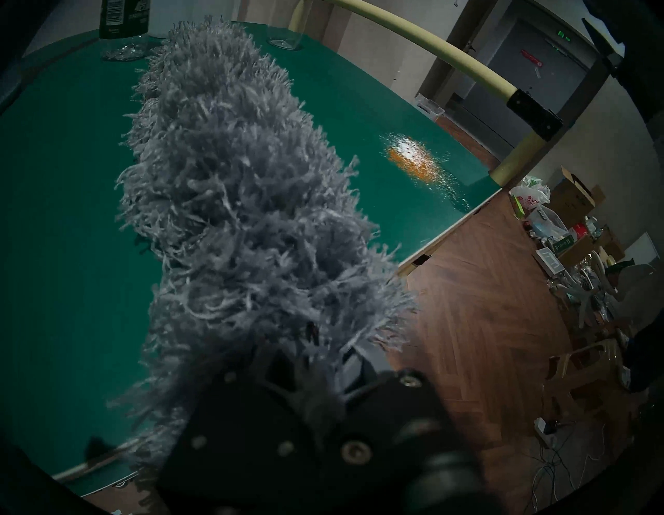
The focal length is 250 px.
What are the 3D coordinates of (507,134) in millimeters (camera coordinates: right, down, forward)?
(3179, -2119, 3924)

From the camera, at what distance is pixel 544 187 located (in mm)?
2335

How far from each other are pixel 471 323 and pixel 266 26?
1463 millimetres

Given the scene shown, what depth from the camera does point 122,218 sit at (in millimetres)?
122

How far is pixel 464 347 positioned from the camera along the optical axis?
1.145 metres

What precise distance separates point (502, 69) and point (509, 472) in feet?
19.759

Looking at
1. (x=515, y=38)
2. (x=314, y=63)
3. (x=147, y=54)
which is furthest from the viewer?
(x=515, y=38)

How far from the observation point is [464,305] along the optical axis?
1316 mm

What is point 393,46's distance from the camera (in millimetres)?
1848

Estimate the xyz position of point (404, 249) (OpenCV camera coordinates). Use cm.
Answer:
(5.9, -0.5, 19.0)

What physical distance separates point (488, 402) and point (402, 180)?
49.18 inches

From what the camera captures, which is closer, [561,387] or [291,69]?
[291,69]

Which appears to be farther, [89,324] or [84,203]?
[84,203]

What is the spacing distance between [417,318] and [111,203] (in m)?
1.200

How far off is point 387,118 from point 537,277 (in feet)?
7.187

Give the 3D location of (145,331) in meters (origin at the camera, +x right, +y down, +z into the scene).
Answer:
(-0.077, 0.032, 0.098)

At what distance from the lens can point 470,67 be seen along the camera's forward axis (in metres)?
0.317

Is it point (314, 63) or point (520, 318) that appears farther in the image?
point (520, 318)

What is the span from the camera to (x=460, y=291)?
4.478ft

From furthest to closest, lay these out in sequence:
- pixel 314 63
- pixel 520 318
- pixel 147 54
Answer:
pixel 520 318, pixel 314 63, pixel 147 54

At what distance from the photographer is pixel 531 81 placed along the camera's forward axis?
12.066ft

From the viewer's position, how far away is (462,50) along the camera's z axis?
8.188ft

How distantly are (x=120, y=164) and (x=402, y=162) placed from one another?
25.9 centimetres
